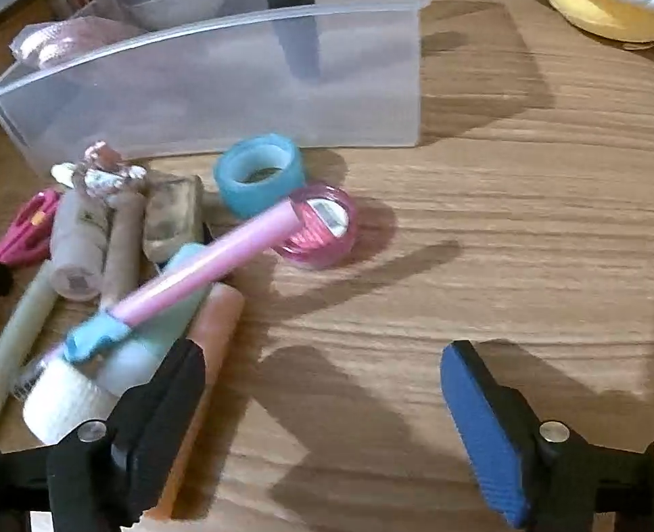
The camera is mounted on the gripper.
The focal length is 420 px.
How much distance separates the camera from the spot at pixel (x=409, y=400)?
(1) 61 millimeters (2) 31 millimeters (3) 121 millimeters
3

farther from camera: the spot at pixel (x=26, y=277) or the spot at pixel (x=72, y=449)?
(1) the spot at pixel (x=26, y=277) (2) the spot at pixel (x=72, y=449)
1

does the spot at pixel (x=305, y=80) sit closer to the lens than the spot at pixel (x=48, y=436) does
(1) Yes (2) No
2

